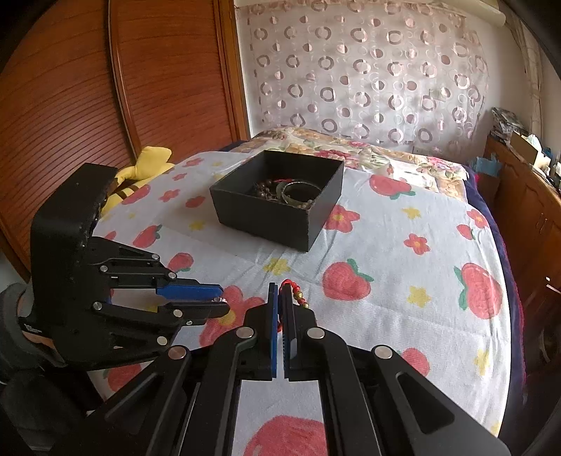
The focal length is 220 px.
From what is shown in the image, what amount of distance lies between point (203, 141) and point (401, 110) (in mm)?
1648

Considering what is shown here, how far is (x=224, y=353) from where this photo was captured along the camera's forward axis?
66 mm

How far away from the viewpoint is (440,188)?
79.0 cm

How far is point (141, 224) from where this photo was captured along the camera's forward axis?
0.30 meters

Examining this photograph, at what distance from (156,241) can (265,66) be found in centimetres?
220.1

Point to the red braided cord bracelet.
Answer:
(296, 291)

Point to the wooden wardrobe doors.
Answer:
(87, 87)

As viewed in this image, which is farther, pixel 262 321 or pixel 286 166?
pixel 286 166

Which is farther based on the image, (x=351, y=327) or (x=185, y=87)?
(x=185, y=87)

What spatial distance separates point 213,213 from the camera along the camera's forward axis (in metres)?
0.30

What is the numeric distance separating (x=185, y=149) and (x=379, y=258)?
43.48 inches

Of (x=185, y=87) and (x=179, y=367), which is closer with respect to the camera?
(x=179, y=367)

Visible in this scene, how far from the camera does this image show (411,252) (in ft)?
0.70

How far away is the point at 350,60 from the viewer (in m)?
1.33

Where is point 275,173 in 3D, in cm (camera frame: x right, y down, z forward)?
(-0.6, -9.8, 32.6)

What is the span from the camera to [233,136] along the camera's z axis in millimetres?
1316

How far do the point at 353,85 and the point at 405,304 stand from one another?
2.00 meters

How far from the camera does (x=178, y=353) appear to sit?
0.210 feet

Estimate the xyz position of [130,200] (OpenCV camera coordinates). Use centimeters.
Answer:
(-31.9, -7.8, 38.0)
